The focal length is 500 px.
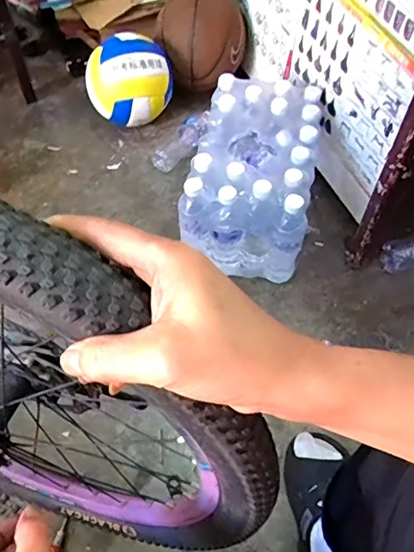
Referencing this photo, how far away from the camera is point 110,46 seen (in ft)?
3.80

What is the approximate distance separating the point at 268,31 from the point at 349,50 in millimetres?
335

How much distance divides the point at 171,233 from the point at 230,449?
86.5 centimetres

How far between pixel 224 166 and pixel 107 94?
1.360 ft

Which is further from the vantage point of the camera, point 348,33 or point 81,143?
point 81,143

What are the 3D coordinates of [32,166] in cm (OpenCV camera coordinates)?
(-43.2, -26.8, 123.1)

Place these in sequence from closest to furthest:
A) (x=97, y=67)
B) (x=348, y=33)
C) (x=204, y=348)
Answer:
(x=204, y=348)
(x=348, y=33)
(x=97, y=67)

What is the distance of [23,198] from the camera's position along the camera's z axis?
1.17 meters

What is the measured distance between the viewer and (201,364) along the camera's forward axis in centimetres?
23.7

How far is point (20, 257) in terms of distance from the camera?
0.802 ft

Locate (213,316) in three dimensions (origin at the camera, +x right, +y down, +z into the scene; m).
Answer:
(0.003, 0.020, 0.244)

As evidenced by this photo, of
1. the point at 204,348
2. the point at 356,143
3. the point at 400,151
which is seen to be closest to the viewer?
the point at 204,348

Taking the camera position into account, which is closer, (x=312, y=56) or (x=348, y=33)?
(x=348, y=33)

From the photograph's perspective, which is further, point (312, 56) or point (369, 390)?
point (312, 56)

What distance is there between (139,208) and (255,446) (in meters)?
0.90

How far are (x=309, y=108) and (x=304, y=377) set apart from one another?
877 millimetres

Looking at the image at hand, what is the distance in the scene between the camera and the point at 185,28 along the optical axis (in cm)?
121.5

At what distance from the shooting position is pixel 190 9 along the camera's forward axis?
3.952 ft

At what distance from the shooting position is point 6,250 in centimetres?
24.4

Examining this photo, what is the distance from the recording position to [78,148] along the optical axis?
1258mm

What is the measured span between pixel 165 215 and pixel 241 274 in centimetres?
23.0

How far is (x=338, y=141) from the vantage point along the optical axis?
107.2 centimetres

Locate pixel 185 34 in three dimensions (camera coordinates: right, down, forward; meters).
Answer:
(-0.052, -0.571, 1.219)
